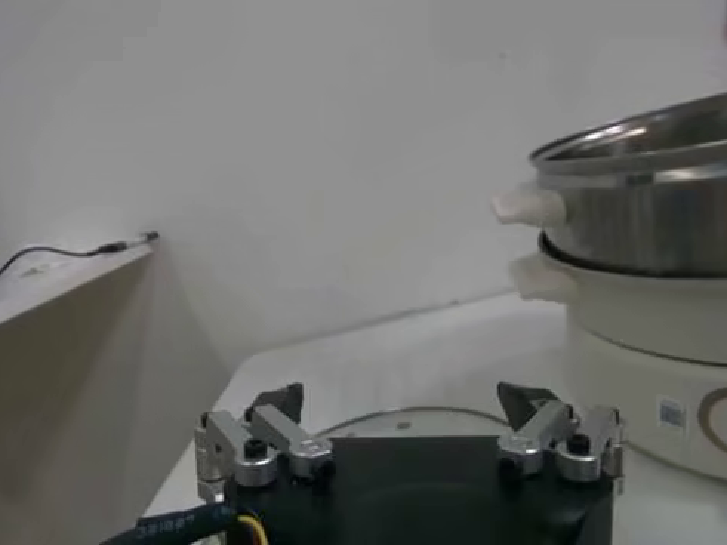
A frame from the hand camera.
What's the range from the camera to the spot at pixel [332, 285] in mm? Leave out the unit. 739
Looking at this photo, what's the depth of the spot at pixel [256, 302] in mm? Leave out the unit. 755
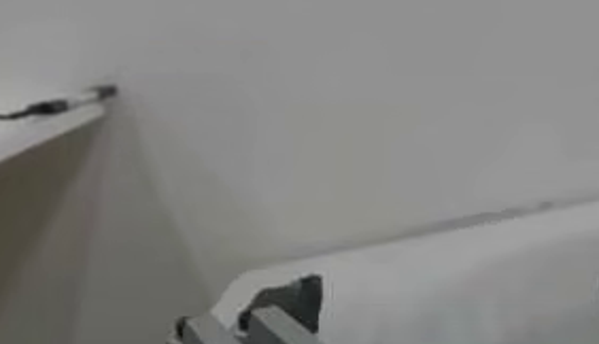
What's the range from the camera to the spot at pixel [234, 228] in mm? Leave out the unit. 776
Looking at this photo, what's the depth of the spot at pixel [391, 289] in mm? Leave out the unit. 614
